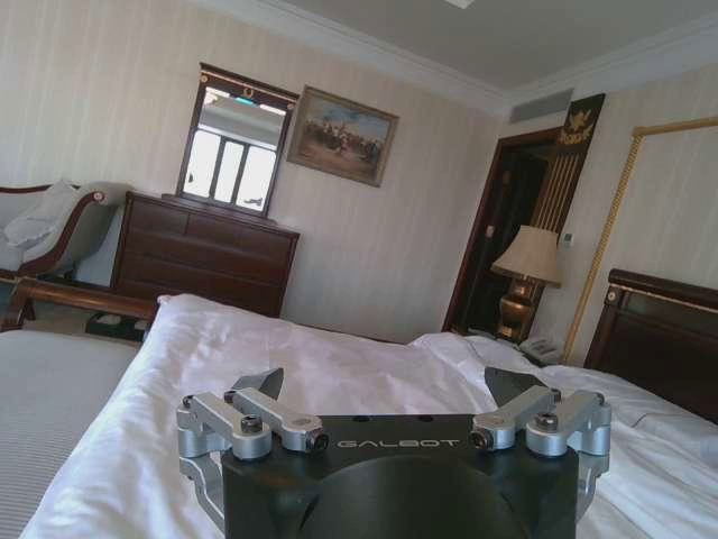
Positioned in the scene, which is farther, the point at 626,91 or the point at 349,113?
the point at 349,113

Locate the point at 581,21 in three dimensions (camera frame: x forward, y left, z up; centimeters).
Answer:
(253.9, -127.3, 147.0)

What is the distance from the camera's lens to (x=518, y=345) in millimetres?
2719

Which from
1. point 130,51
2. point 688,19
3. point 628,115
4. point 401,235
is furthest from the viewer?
point 401,235

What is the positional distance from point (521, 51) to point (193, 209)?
252.0cm

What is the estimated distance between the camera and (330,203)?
3.708m

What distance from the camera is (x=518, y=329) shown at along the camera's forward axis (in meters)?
2.803

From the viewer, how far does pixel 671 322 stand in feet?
6.644

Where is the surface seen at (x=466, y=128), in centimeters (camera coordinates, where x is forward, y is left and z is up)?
(388.4, -91.9, 129.6)

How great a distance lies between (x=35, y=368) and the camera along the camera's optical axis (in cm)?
123.0

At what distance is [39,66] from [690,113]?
401.9 cm

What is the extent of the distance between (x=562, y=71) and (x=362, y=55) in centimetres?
151.9

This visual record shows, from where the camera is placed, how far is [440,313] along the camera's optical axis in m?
4.146

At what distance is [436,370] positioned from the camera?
164.9 centimetres

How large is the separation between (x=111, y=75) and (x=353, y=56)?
1803 mm

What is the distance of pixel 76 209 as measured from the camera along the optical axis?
2579 millimetres

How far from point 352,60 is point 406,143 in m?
0.790

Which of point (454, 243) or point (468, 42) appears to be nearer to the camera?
point (468, 42)

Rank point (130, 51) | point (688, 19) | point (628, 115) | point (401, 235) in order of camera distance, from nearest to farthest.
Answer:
point (688, 19) < point (628, 115) < point (130, 51) < point (401, 235)

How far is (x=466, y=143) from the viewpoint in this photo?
3908 mm

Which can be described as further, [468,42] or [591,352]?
[468,42]

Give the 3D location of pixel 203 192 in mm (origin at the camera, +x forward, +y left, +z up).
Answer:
(3402, 1218, 642)

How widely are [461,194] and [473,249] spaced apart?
1.666 feet
